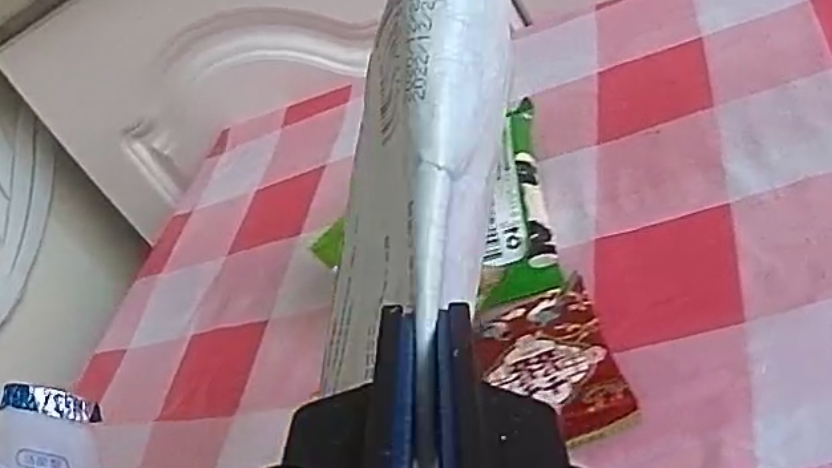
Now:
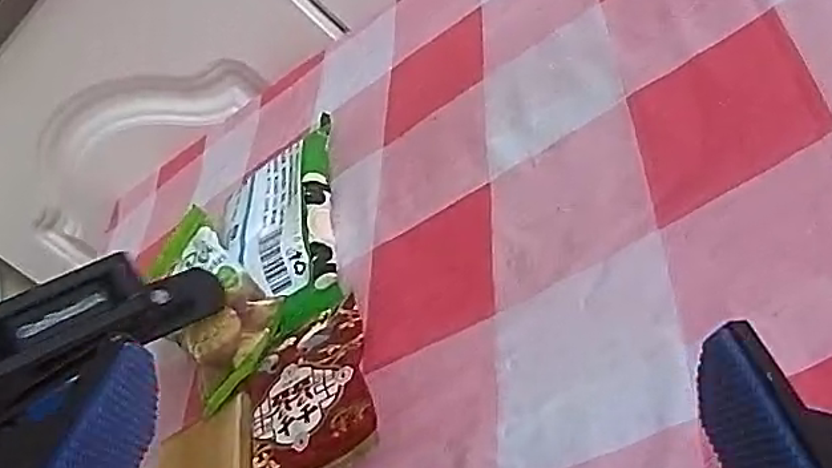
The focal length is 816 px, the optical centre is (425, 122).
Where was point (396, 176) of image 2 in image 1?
[615, 176]
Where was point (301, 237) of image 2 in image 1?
[518, 213]
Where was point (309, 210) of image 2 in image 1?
[526, 189]
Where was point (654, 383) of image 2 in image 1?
out of view
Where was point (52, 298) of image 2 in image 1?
moved
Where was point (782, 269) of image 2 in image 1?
out of view
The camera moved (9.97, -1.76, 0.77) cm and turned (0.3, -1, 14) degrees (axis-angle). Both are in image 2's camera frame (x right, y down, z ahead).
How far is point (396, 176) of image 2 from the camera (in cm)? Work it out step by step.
Same point in image 1: (615, 176)
Lens distortion: small
Without the rotation = (615, 176) rotated by (-0.3, 1, -14) degrees = (638, 131)
Parallax in x = 638 − 396 = 242 px
Pixels from centre = 638 − 425 = 213 px
Depth = (focal length × move right − pixels from centre × move ahead) ÷ parallax = (816 × 9.97 − 213 × 0.77) ÷ 242 = (8135.52 − 164.01) ÷ 242 = 7971.51 ÷ 242 = 32.9 cm
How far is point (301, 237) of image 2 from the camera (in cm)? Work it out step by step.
Same point in image 1: (518, 213)
Lens distortion: small
Without the rotation = (518, 213) rotated by (-0.3, 1, -14) degrees = (552, 190)
Parallax in x = 552 − 301 = 251 px
Pixels from centre = 552 − 425 = 127 px
Depth = (focal length × move right − pixels from centre × move ahead) ÷ parallax = (816 × 9.97 − 127 × 0.77) ÷ 251 = (8135.52 − 97.79) ÷ 251 = 8037.73 ÷ 251 = 32.0 cm
